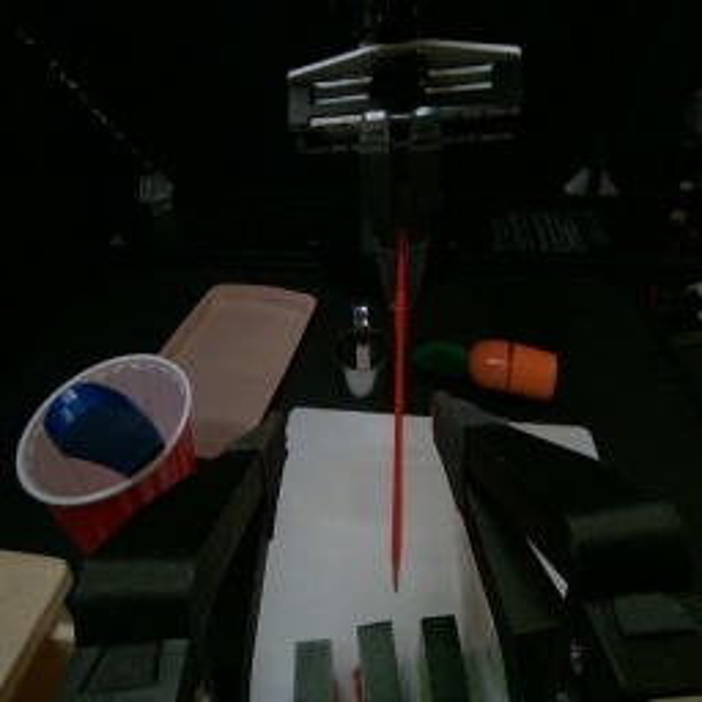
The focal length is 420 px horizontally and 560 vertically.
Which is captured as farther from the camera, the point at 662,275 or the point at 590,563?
the point at 662,275

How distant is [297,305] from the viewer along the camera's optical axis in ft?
1.570

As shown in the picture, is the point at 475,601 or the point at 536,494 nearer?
the point at 536,494

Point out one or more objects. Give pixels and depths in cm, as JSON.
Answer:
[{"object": "orange toy", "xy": [505, 360], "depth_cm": 35.6}]

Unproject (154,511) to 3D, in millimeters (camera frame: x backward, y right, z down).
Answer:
(-85, -40, 23)

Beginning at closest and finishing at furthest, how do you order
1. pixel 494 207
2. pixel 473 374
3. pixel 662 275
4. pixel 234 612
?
pixel 234 612
pixel 473 374
pixel 662 275
pixel 494 207

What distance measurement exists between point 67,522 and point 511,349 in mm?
329

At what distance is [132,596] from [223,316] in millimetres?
437

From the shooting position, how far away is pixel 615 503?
3.03 inches

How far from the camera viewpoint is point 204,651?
7.4 cm

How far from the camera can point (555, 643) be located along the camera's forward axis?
8.2 centimetres

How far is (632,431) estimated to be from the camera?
0.323 meters

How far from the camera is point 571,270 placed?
48.7 cm

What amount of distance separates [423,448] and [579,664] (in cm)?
26.2

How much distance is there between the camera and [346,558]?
280 mm

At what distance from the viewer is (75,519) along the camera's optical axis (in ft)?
0.730

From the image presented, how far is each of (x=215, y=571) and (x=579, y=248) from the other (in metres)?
0.559

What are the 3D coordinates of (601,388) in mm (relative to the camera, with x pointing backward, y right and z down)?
(-358, 214, 19)
